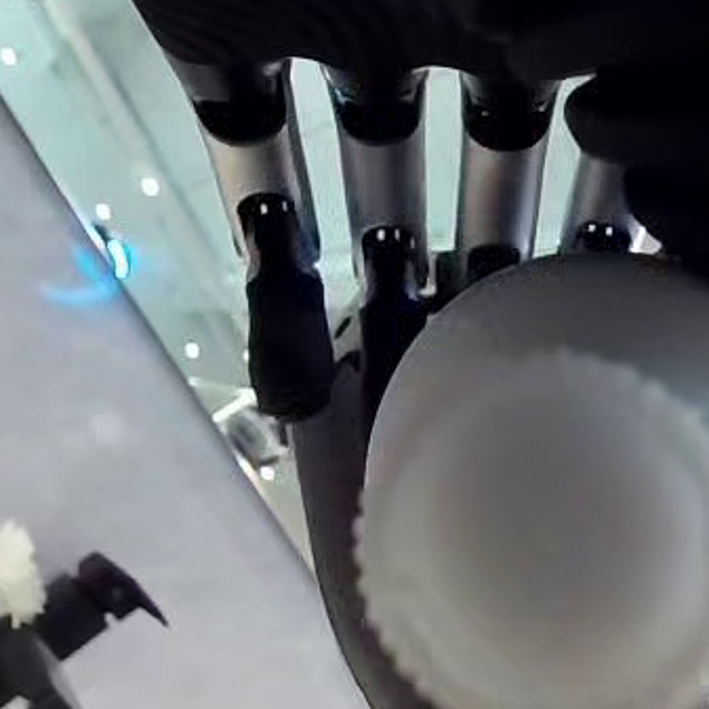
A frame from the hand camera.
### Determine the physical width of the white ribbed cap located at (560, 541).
Approximately 62 mm.

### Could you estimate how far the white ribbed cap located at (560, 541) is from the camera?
Around 96 mm.

